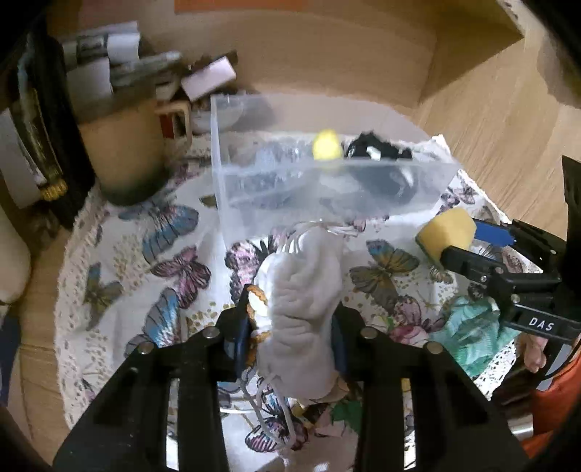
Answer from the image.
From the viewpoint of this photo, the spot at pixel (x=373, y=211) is 21cm away.
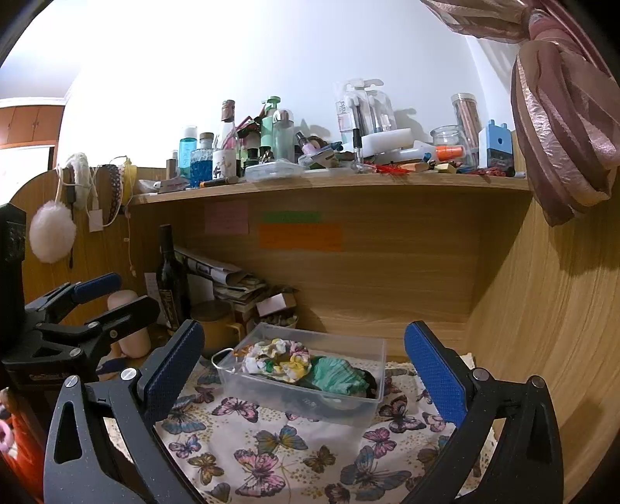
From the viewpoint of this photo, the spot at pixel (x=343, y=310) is 56cm away.
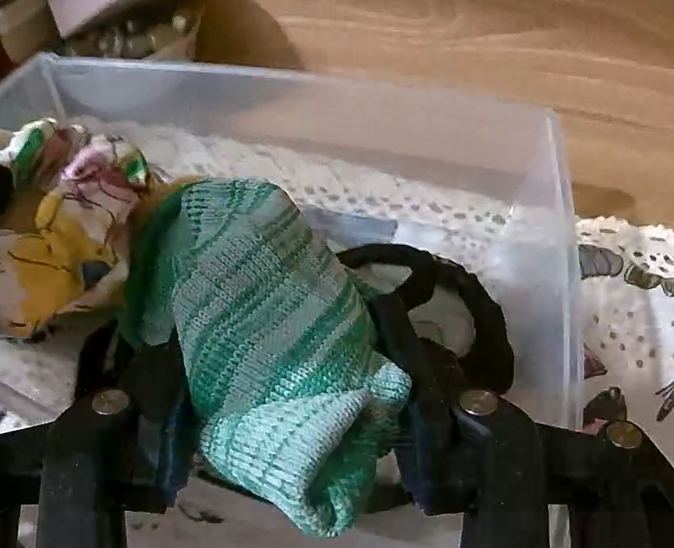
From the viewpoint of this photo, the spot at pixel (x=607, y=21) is 24cm away.
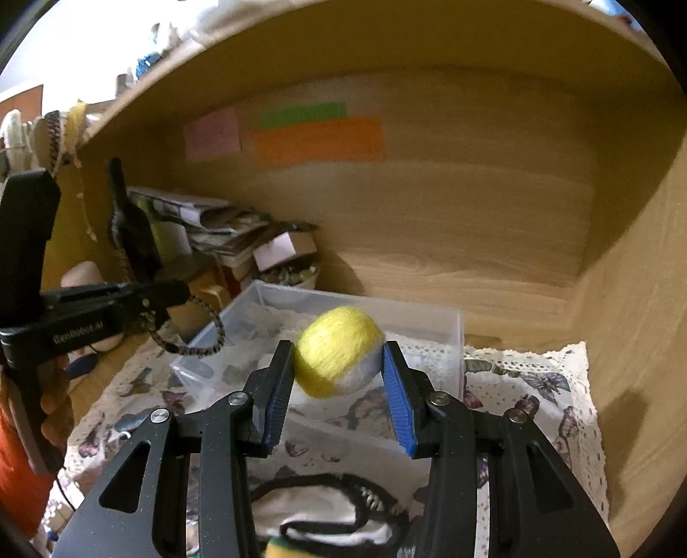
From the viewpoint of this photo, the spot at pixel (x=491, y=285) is 35cm away.
